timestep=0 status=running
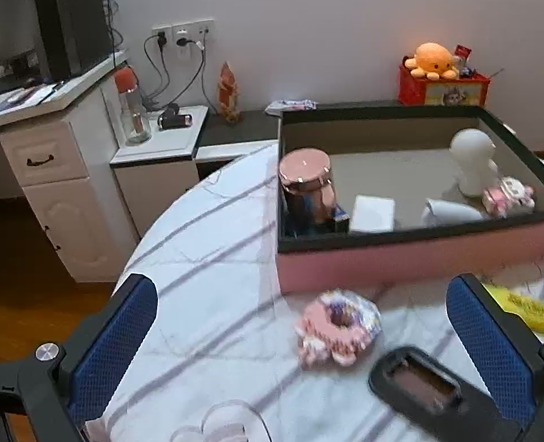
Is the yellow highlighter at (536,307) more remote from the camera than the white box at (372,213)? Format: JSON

{"result": false}

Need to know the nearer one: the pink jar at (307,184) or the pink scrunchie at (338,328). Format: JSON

{"result": "pink scrunchie"}

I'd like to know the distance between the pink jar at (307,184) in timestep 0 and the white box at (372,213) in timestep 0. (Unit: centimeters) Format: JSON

{"result_cm": 7.0}

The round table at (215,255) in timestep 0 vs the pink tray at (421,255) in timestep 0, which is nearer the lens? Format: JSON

{"result": "pink tray"}

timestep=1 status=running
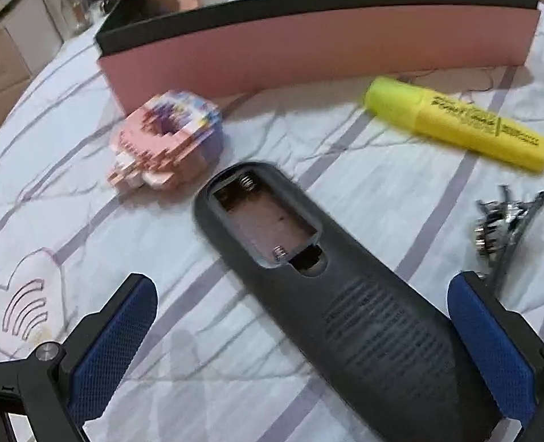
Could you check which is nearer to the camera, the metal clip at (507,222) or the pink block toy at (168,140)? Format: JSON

{"result": "metal clip"}

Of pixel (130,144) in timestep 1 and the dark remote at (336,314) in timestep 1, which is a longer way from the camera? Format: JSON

{"result": "pixel (130,144) in timestep 1"}

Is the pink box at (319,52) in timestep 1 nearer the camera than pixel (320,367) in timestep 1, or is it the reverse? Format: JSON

{"result": "pixel (320,367) in timestep 1"}

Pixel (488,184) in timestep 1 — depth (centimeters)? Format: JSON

{"result_cm": 14.1}

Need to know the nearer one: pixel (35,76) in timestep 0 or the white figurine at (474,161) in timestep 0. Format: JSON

{"result": "white figurine at (474,161) in timestep 0"}

